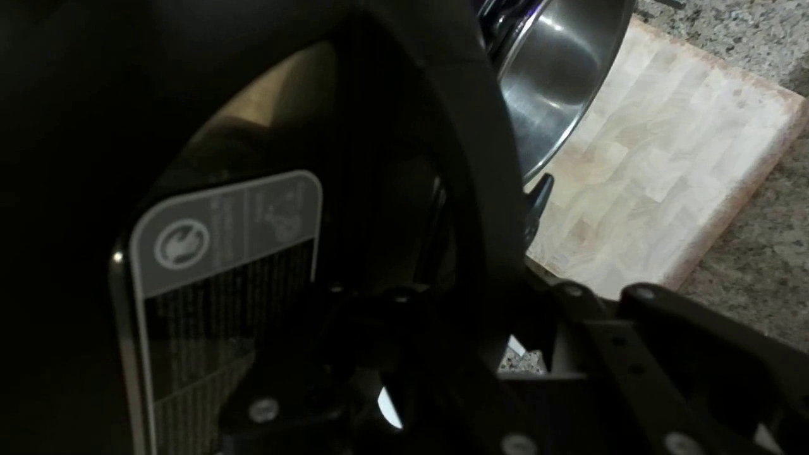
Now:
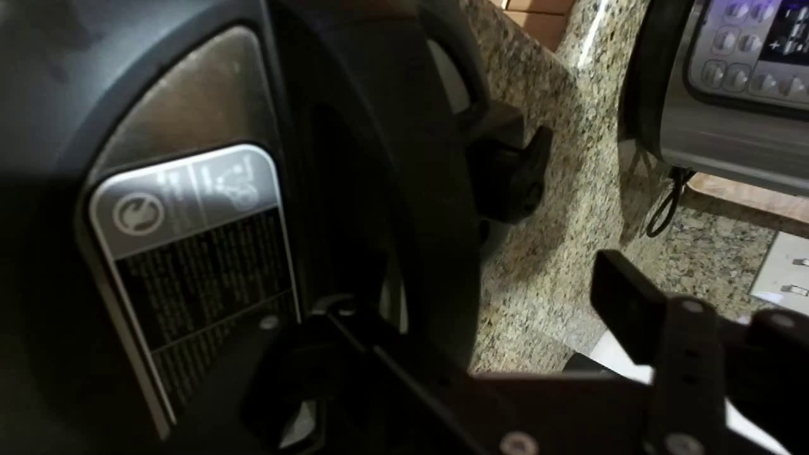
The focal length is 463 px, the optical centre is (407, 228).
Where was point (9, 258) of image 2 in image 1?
moved
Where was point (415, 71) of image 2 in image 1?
moved
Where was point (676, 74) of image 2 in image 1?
out of view
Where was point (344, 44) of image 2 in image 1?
moved
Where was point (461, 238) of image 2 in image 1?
moved
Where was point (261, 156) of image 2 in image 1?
moved
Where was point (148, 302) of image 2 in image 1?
moved
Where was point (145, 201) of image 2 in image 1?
moved
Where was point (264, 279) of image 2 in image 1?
moved
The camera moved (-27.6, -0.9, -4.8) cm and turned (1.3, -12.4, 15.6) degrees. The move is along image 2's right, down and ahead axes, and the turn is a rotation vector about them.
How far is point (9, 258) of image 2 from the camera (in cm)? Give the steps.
Same point in image 1: it moved, so can't triangulate
Depth by eye ≈ 10.0 cm
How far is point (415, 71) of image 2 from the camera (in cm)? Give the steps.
Same point in image 1: it moved, so can't triangulate
Depth by eye ≈ 11.9 cm
